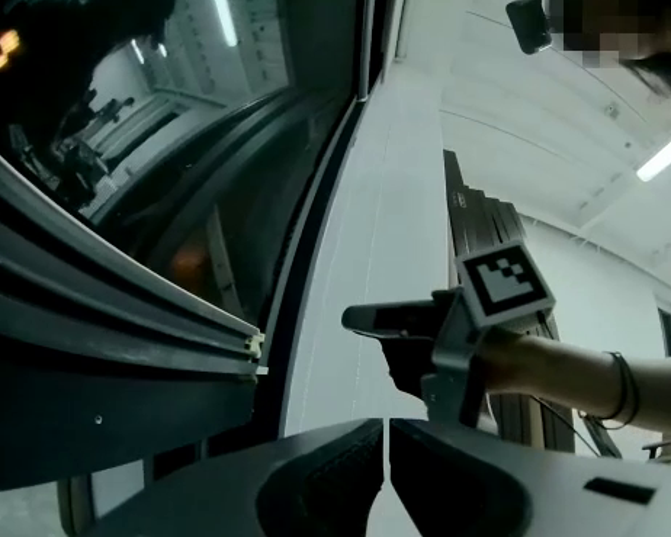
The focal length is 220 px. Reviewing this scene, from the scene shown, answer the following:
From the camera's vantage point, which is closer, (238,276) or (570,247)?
(238,276)

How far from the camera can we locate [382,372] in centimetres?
31.0

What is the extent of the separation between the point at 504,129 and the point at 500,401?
1845 mm

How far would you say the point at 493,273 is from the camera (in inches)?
5.59

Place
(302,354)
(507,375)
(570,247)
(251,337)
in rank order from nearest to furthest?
(507,375), (251,337), (302,354), (570,247)

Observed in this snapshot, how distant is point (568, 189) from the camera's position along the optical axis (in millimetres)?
1309

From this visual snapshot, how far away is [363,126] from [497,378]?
2.285ft

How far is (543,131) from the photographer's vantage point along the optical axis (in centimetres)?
108.1

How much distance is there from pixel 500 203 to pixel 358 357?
77.2 cm

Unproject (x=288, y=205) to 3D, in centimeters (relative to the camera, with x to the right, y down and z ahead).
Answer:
(-7.5, -9.9, 35.2)

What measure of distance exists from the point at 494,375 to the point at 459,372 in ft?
0.103

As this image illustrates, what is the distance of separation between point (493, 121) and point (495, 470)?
1978mm

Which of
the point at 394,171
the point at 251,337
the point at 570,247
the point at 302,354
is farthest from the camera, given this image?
the point at 570,247

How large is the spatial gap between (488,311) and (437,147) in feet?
1.969

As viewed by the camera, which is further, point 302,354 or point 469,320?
point 302,354

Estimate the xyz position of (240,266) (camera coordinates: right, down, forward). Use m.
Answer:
(-0.110, -0.004, 0.254)

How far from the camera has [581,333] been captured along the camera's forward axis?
1.055 meters

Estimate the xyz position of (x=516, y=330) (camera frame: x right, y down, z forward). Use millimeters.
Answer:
(140, 44, 129)

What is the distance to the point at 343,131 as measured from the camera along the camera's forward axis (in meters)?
0.537

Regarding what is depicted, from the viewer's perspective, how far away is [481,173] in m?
1.606

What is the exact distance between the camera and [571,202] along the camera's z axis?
138.4 cm

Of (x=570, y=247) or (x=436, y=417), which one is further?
(x=570, y=247)

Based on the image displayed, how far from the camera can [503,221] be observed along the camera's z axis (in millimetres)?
629
